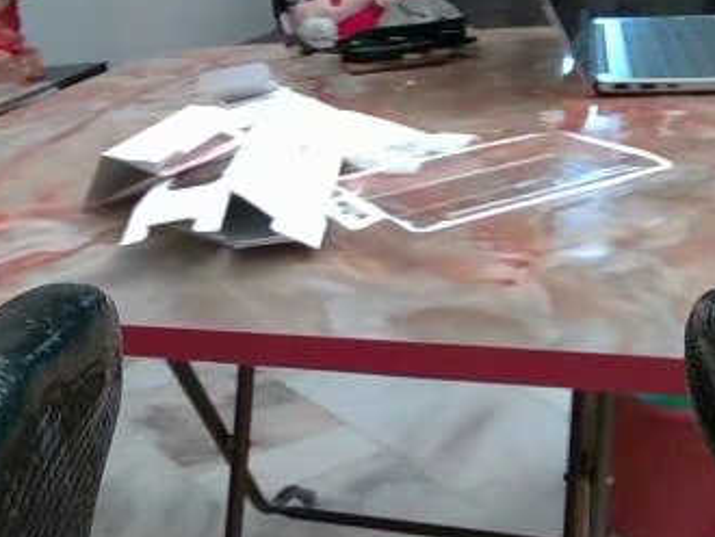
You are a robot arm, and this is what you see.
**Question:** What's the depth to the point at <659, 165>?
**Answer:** I'd estimate 59.6 cm.

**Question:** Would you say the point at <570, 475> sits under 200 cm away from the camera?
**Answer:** Yes

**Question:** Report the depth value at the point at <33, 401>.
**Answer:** Roughly 6.8 cm from the viewpoint.

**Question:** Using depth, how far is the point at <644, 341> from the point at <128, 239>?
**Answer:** 27.1 cm

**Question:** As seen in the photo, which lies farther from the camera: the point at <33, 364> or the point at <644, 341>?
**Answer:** That's the point at <644, 341>.

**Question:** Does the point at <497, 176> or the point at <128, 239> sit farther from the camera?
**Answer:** I think the point at <497, 176>.

